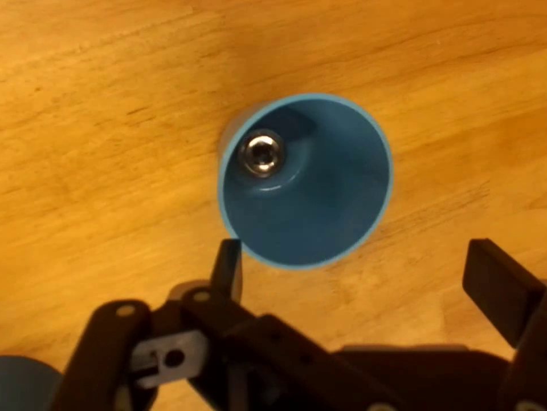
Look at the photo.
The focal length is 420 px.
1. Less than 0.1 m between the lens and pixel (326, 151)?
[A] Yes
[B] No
B
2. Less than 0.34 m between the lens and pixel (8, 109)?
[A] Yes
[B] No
A
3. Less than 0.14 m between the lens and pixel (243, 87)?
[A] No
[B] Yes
A
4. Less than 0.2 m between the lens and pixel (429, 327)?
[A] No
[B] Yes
A
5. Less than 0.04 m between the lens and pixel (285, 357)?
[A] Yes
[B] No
B
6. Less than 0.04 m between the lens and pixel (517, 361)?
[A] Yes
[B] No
B
